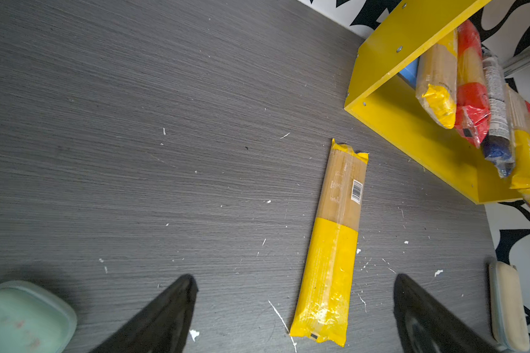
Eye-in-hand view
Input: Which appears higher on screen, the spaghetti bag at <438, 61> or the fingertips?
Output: The spaghetti bag at <438, 61> is higher in the picture.
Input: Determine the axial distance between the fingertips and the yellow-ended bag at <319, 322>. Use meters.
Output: The approach depth from the fingertips to the yellow-ended bag at <319, 322> is about 0.110 meters.
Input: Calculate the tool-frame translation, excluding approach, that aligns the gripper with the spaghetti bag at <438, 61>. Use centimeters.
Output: Aligning the claw with the spaghetti bag at <438, 61> in the gripper frame takes 24.1 centimeters to the right and 8.6 centimeters up.
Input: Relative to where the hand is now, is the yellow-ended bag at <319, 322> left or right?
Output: To grasp the yellow-ended bag at <319, 322>, the jaws have to slide right.
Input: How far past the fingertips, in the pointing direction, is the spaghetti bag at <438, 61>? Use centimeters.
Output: Along where the gripper points, the separation between its tips and the spaghetti bag at <438, 61> is 30.6 centimeters.
